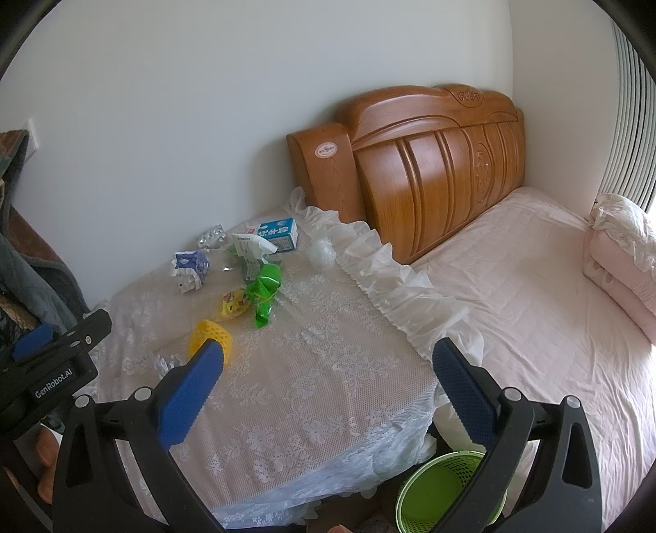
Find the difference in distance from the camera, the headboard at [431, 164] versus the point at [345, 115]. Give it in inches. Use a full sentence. The headboard at [431, 164] sits deeper in the scene than the point at [345, 115], by 5.6 inches.
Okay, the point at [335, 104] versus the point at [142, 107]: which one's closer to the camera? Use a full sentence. The point at [335, 104] and the point at [142, 107] differ in depth, and the closer of them is the point at [142, 107].
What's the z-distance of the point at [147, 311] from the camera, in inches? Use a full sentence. In camera coordinates, the point at [147, 311] has a depth of 18.0 inches.
